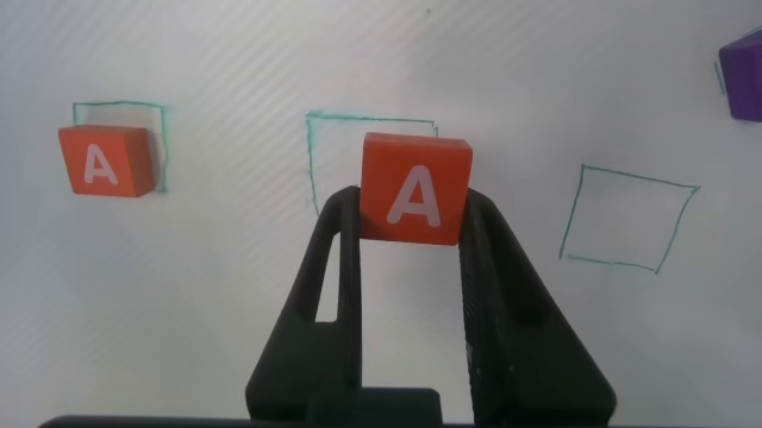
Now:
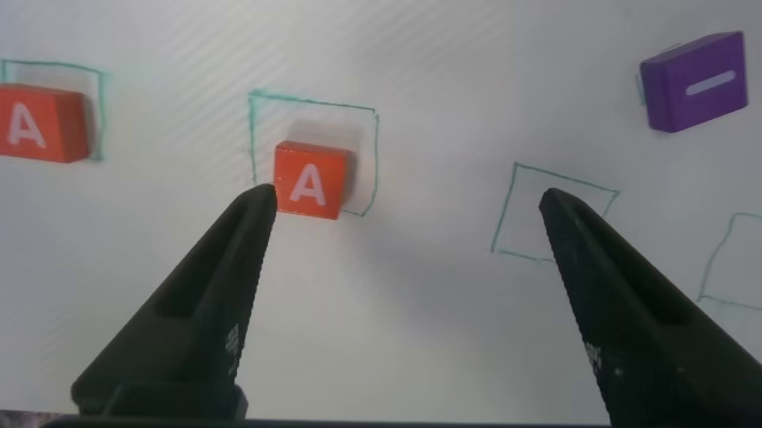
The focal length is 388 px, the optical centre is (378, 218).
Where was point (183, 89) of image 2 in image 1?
[242, 117]
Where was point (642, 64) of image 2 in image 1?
[721, 51]
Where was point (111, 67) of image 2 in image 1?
[172, 101]
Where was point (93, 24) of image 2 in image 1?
[154, 61]
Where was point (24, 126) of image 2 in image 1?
[97, 165]
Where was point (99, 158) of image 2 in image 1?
[164, 190]
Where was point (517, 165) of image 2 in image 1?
[584, 167]
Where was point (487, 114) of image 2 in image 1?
[551, 117]
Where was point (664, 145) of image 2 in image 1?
[746, 136]
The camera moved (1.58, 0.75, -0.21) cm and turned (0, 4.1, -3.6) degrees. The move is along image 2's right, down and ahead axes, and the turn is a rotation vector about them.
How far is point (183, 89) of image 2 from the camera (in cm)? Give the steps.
In image 1: (242, 117)
Lens distortion: small
Corrected for the turn = (242, 117) rotated by (0, -4.1, 3.6) degrees = (217, 105)
Shift in x = 217 - 183 = 34 px
Pixels from centre = 217 - 378 = -161 px
Depth = (focal length · move right - pixels from centre · move ahead) / shift = (388 · 1.58 - (-161) · (-0.21)) / 34 = (613.04 - 33.81) / 34 = 579.23 / 34 = 17.0 cm
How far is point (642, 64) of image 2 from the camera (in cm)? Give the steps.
In image 1: (721, 51)
Lens distortion: small
Corrected for the turn = (721, 51) rotated by (0, -4.1, 3.6) degrees = (683, 80)
Shift in x = 683 - 642 = 41 px
Pixels from centre = 683 - 378 = 305 px
Depth = (focal length · move right - pixels from centre · move ahead) / shift = (388 · 1.58 - 305 · (-0.21)) / 41 = (613.04 - (-64.05)) / 41 = 677.09 / 41 = 16.5 cm
